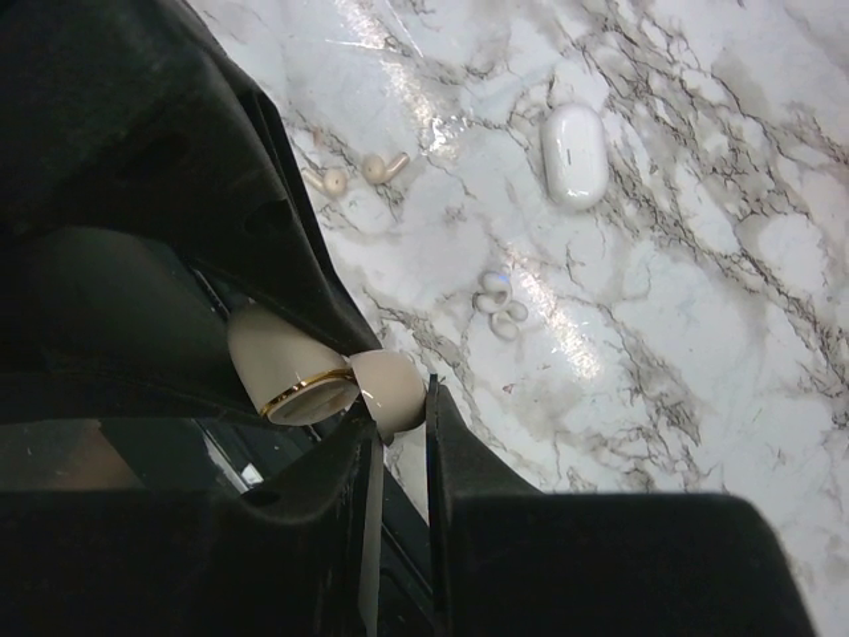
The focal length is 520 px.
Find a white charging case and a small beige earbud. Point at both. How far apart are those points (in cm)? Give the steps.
White charging case: at (573, 132), depth ≈ 33.0 cm
Small beige earbud: at (378, 173), depth ≈ 34.5 cm
Difference across the image ≈ 12.7 cm
Depth difference = 34.5 - 33.0 = 1.5 cm
Straight-line distance = sqrt(difference across the image^2 + depth difference^2) = sqrt(12.7^2 + 1.5^2) = 12.8 cm
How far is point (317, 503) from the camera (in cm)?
7.7
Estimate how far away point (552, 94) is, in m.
0.348
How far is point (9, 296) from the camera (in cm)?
8.0
